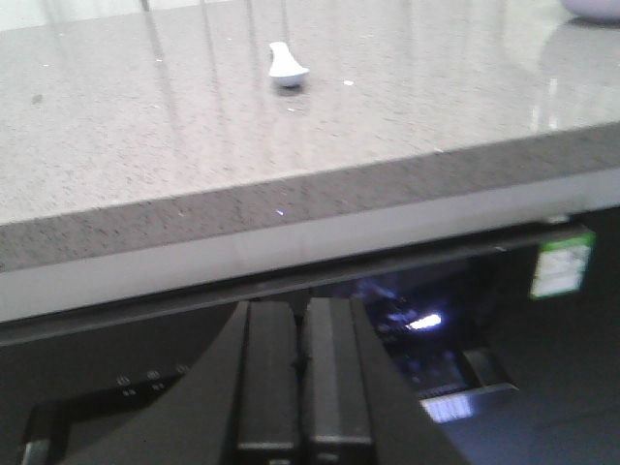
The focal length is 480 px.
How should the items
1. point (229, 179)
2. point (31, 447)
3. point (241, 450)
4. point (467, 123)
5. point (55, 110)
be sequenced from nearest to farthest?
point (241, 450), point (229, 179), point (467, 123), point (31, 447), point (55, 110)

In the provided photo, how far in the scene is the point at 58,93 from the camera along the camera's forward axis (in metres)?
0.517

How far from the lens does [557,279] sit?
0.428 m

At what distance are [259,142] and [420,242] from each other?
0.152 metres

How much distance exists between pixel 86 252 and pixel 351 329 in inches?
11.00

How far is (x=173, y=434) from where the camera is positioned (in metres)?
0.067

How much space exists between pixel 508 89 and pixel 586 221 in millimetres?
127

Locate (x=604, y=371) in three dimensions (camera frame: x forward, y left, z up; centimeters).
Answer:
(51.1, -32.1, -16.9)

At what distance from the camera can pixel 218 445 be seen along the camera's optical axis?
0.210 ft

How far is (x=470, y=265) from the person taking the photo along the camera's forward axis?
396mm

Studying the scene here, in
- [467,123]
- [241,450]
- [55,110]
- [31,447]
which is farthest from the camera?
[55,110]

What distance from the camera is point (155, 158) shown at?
36.5 cm

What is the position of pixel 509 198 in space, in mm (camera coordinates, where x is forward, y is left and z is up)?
(378, -163, 10)

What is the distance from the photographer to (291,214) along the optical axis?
34.1 cm

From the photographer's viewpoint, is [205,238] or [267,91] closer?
[205,238]

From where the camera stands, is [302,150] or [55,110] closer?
[302,150]

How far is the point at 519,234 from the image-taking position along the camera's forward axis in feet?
1.296

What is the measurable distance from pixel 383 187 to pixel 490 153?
0.078 metres

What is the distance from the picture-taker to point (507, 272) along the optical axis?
40.9 centimetres

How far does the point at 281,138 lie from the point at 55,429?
31.1cm

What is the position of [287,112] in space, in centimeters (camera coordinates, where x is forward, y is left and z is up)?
(41.4, 1.1, 8.5)

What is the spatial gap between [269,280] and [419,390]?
186 millimetres

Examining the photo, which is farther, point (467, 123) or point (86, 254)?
point (467, 123)
